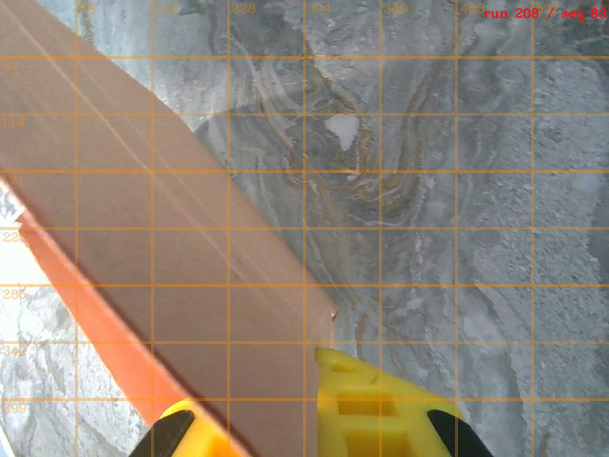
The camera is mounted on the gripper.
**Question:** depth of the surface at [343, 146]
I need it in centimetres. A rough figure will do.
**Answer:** 21 centimeters.

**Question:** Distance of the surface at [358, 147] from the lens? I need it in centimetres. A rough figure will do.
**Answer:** 21 centimeters.

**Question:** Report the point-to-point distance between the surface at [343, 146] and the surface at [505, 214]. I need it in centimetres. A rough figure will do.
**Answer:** 9 centimeters.

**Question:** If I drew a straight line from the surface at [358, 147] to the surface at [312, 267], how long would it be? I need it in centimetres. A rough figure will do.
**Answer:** 7 centimeters.

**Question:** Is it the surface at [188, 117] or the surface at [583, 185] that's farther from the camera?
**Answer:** The surface at [188, 117].

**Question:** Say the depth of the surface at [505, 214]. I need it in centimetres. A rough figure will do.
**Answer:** 19 centimeters.

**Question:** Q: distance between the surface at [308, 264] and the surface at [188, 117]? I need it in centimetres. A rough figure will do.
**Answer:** 12 centimeters.

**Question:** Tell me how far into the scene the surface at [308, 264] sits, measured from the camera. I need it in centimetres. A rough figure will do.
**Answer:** 21 centimeters.

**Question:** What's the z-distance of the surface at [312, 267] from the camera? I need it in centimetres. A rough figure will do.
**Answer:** 21 centimeters.

